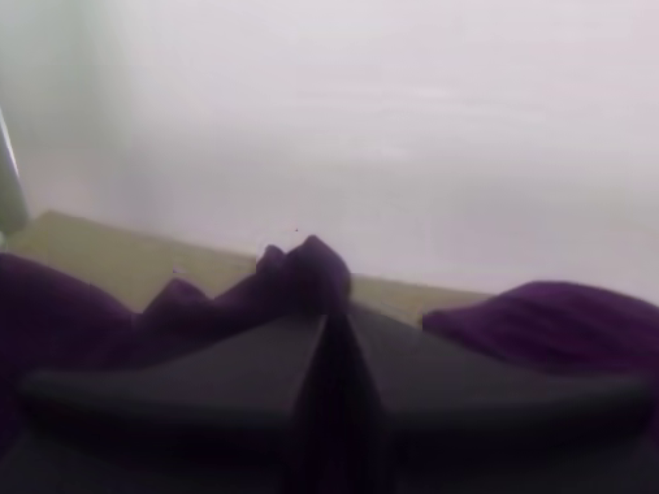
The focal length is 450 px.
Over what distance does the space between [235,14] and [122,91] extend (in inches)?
12.52

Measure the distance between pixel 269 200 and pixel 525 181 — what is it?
1.450 ft

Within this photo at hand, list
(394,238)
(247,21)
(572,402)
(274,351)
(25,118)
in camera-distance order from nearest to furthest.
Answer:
1. (572,402)
2. (274,351)
3. (247,21)
4. (394,238)
5. (25,118)

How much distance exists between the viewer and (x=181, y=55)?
0.689 m

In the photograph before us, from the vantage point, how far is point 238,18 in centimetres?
61.8

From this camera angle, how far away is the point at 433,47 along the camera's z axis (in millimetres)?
551

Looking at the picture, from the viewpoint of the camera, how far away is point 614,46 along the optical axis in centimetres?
45.5

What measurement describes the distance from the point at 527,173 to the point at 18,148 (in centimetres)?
128.3

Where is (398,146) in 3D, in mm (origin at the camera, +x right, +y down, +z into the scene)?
(104, -151, 655)

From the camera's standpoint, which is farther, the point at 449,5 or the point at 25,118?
the point at 25,118

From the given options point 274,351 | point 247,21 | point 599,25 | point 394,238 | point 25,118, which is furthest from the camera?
point 25,118

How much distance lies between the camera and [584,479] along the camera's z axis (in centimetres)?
3.5

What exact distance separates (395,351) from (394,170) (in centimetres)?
63.8

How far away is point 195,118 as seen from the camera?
75.6 cm

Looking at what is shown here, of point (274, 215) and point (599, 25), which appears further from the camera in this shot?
point (274, 215)

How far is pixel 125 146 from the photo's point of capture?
2.817ft

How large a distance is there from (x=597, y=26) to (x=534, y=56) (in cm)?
9.9

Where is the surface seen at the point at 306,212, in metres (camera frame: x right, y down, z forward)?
(-0.041, -0.061, 0.788)

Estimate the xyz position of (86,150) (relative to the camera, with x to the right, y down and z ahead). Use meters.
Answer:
(-0.572, -0.212, 0.918)

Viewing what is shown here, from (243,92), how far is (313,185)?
19.5cm

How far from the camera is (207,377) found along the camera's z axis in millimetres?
52

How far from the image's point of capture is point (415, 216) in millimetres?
714

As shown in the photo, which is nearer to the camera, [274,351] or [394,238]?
[274,351]
